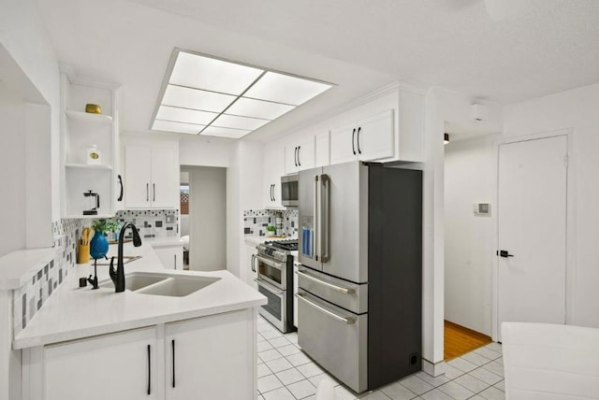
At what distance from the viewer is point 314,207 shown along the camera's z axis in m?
2.69

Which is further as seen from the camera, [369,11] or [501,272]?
[501,272]

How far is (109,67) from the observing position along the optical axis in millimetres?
2217

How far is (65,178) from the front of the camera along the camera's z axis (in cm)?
215

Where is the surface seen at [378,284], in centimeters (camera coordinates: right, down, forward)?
(60, 65, 238)

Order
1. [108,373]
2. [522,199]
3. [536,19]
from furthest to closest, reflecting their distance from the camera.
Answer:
[522,199] → [536,19] → [108,373]

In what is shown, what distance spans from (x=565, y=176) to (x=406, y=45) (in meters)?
1.98

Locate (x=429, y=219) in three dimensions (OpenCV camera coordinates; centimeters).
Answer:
(109, 16, 263)

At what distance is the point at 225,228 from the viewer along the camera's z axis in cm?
571

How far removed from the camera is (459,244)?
363 centimetres

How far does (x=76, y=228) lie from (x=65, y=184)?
0.77 m

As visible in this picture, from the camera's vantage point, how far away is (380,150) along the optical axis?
260 centimetres

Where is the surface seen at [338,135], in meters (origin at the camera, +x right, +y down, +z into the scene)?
(0.39, -0.65, 3.11)

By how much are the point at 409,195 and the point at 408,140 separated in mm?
451

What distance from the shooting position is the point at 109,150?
2396 millimetres

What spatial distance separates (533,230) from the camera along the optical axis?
293 cm

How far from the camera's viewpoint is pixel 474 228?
3453 millimetres

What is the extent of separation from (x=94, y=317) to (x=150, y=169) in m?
3.37

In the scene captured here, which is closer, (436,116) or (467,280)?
(436,116)

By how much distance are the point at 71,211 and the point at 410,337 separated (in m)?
2.74

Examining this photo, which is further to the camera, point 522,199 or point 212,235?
point 212,235

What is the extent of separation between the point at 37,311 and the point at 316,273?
73.9 inches

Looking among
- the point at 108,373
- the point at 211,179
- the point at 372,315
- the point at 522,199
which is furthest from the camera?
the point at 211,179
